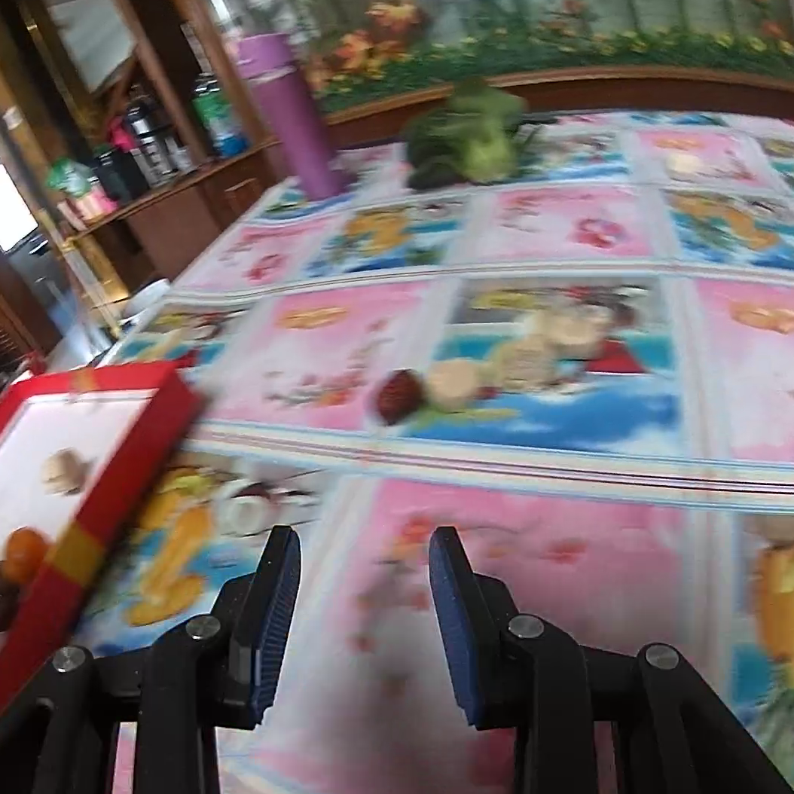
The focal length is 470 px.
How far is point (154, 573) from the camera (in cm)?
19.8
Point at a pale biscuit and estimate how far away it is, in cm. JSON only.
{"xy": [456, 384], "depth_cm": 20.2}
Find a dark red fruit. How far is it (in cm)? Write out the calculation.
Pixel: (398, 395)
Endpoints: (374, 411), (421, 382)
Apparent size = √((421 - 374)² + (411 - 382)²) = 55 px
Physical size ≈ 2.6 cm
Distance from the camera = focal length × physical size / apparent size = 470 × 2.6 / 55 = 22.2 cm
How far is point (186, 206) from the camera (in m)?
1.358
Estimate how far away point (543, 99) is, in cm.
91.1
